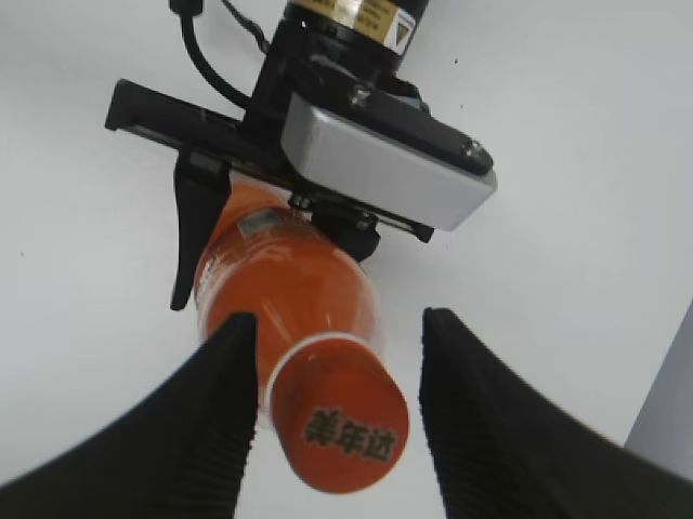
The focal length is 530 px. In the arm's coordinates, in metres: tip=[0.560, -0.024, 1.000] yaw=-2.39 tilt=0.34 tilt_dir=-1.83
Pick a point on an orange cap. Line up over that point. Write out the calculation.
Orange cap: pixel (341, 427)
Going straight down, the gripper lands at: (343, 351)
Gap right in the picture ≈ -0.008 m
Gap up in the picture ≈ -0.005 m
Picture right, in the arm's axes = (cos(yaw), sin(yaw)) = (cos(-2.39), sin(-2.39)) = (-0.731, -0.683)
Picture up, in the arm's axes = (-sin(yaw), cos(yaw)) = (0.683, -0.731)
Move = gap right × picture right + gap up × picture up = -0.008 × (-0.731, -0.683) + (-0.005) × (0.683, -0.731) = (0.002, 0.009) m
New position = tip + move = (0.560, -0.024) + (0.002, 0.009) = (0.562, -0.015) m
Length of the move = √(0.002² + 0.009²) = 0.009 m
Lined up before the move (within 0.02 m)? 0.009 < 0.02, so yes
